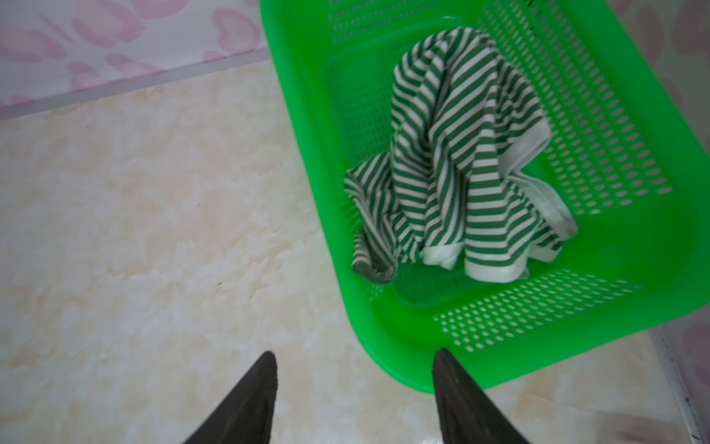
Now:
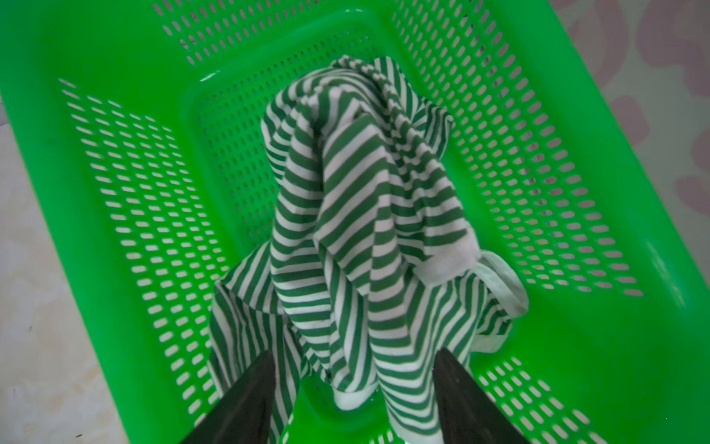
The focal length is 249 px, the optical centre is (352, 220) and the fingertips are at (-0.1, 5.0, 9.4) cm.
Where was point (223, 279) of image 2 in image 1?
[352, 170]
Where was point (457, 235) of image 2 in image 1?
[535, 121]
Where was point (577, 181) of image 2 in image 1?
[626, 120]
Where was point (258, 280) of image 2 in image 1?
[376, 171]
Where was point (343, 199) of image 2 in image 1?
[464, 93]
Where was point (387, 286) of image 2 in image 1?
[487, 157]
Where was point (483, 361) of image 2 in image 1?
[538, 268]
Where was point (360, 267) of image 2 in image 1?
[467, 145]
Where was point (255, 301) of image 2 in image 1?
[371, 187]
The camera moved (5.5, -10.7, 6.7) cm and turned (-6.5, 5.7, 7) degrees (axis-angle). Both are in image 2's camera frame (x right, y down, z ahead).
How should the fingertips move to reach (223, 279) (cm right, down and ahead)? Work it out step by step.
Match in image 1: (352, 170)
Lens distortion: small
Without the rotation = (352, 170) rotated by (6.5, -5.7, -7) degrees = (319, 141)
Disparity in y = 141 - 279 = -138 px
Pixels from centre = 141 - 220 = -79 px
Depth = (focal length * move down - pixels from centre * move ahead) / disparity = (249 * (-10.7) - (-79) * 6.7) / (-138) = (-2664.3 - (-529.3)) / (-138) = -2135 / (-138) = 15.5 cm
Right of the camera: about -8.1 cm
Down from the camera: about 3.4 cm
From the fingertips = (right, down, depth) - fingertips = (-8.1, 3.4, 15.5) - (-0.1, 5.0, 9.4) = (-8.0, -1.6, 6.1) cm
Between the fingers? no
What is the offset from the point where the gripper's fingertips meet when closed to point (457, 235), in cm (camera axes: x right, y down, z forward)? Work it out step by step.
Match in image 1: (535, 121)
Lens distortion: small
Without the rotation = (535, 121) rotated by (6.5, -5.7, -7) degrees = (494, 74)
Disparity in y = 74 - 235 = -161 px
Pixels from centre = 74 - 220 = -146 px
Depth = (focal length * move down - pixels from centre * move ahead) / disparity = (249 * (-10.7) - (-146) * 6.7) / (-161) = (-2664.3 - (-978.2)) / (-161) = -1686.1 / (-161) = 10.5 cm
Right of the camera = (x - centre x) * depth / focal length = (457 - 352) * 10.5 / 249 = 4.4 cm
Down from the camera = (y - centre y) * depth / focal length = (235 - 220) * 10.5 / 249 = 0.6 cm
From the fingertips = (right, down, depth) - fingertips = (4.4, 0.6, 10.5) - (-0.1, 5.0, 9.4) = (4.5, -4.4, 1.1) cm
Between the fingers? no
